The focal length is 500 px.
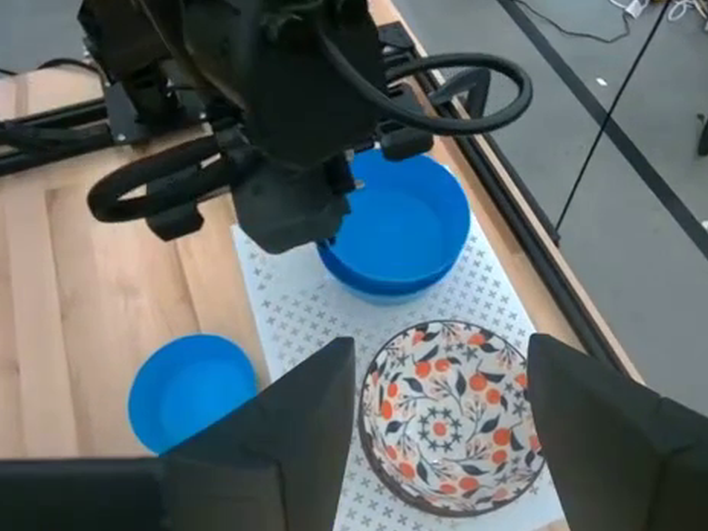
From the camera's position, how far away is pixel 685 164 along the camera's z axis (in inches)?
66.43

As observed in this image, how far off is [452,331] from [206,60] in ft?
0.724

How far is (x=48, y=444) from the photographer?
1.681 ft

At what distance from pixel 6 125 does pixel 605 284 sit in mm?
1489

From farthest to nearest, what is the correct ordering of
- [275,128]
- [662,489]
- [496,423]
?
1. [496,423]
2. [275,128]
3. [662,489]

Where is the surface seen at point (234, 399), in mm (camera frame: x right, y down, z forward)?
(-122, 138, 520)

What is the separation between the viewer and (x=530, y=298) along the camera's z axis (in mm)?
564

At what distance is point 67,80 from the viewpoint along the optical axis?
74.6 centimetres

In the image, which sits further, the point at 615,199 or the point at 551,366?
the point at 615,199

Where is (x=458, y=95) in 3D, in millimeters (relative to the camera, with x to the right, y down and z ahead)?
(155, -251, 720)

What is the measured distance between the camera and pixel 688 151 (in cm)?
171.3

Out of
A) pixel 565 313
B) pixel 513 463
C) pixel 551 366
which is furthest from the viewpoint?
pixel 565 313

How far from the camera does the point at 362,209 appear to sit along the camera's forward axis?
0.436 meters

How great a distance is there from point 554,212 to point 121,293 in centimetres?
140.1

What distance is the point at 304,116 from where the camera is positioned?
0.639 ft

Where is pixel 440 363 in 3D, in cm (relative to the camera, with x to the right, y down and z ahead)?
(6.2, 7.0, 34.6)

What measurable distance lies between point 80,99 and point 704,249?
173.5cm

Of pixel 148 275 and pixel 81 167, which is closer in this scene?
pixel 148 275

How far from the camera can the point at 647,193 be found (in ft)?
5.361

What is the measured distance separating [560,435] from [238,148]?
0.745 feet

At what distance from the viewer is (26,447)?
51.2cm

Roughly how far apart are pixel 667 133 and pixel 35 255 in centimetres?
199.0

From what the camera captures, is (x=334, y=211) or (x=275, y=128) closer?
(x=275, y=128)
